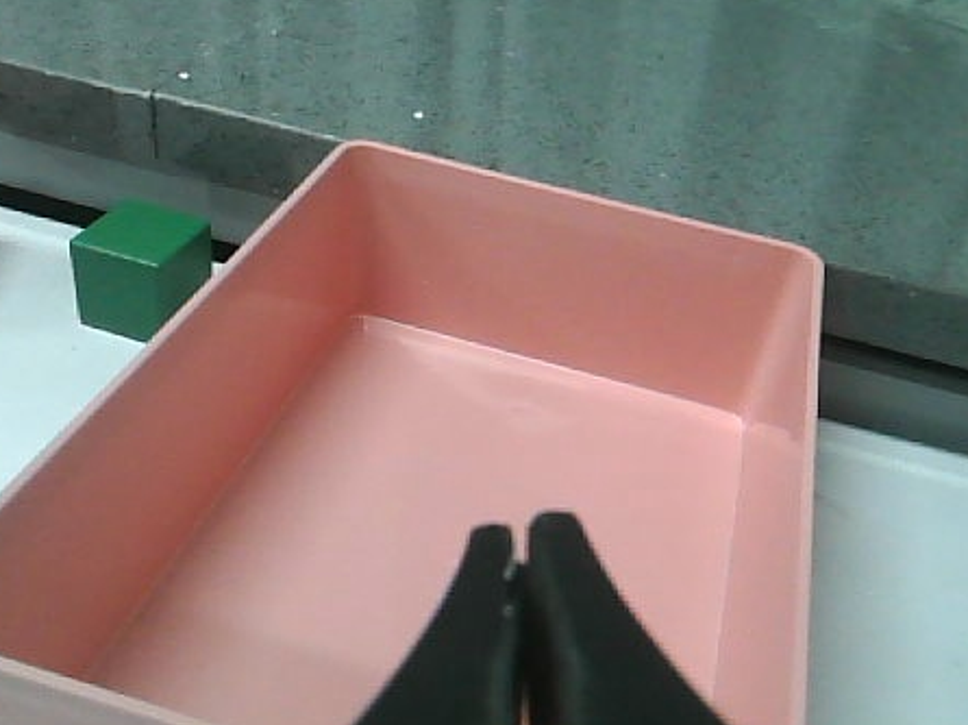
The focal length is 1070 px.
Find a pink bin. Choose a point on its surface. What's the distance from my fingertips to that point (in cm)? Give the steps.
Where the fingertips would meet: at (544, 602), depth ≈ 11.7 cm
Pink bin: at (88, 723), depth ≈ 27.7 cm
Ahead = object depth − fingertip depth = 27.7 − 11.7 = 16.0 cm
Right of the fingertips ≈ -11.3 cm
Down from the fingertips ≈ 7.5 cm
Total distance = √(ahead² + right² + down²) = √(16.0² + (-11.3)² + 7.5²) = 21.0 cm
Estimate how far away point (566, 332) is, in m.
0.554
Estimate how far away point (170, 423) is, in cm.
40.1
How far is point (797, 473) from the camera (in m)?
0.391
